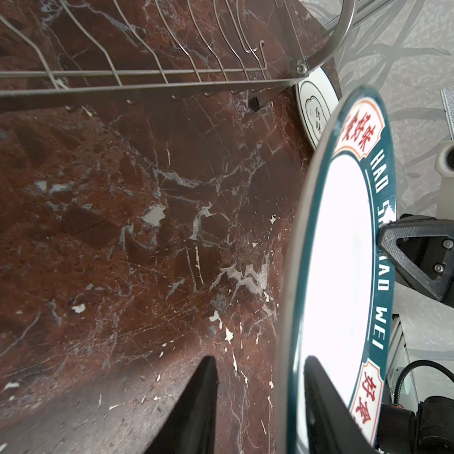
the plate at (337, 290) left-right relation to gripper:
right
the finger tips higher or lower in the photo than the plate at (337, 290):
lower
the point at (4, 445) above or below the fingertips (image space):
below
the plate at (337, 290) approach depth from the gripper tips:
6.3 cm
